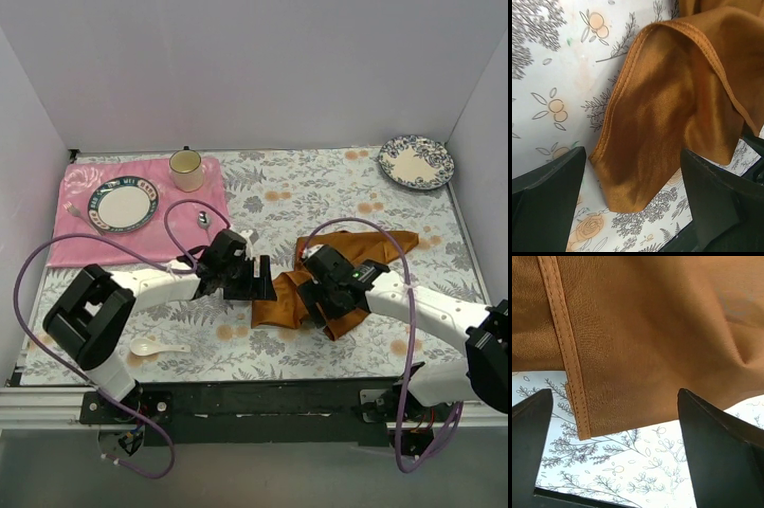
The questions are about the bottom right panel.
Q: Along the approach vector, what's the offset from the TCP to the napkin at x=622, y=298, in m?
A: 0.03m
